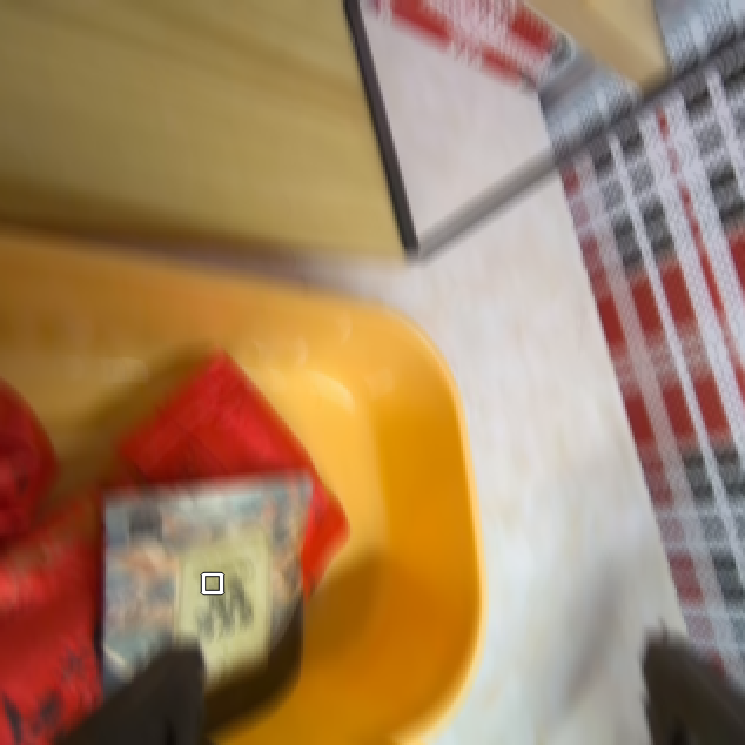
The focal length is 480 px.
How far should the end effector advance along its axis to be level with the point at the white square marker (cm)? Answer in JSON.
{"answer_cm": 6.3}
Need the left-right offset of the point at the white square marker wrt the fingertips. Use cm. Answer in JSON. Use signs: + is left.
{"left_cm": 7.5}
